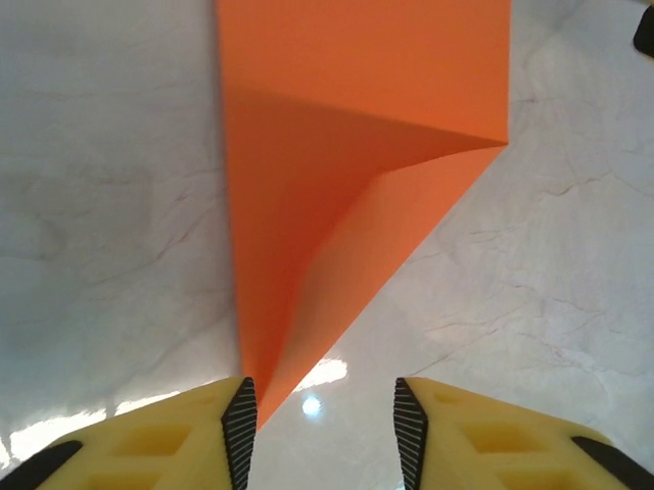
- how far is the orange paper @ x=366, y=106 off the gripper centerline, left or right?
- 1.6 centimetres right.
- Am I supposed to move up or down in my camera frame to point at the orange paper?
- Up.
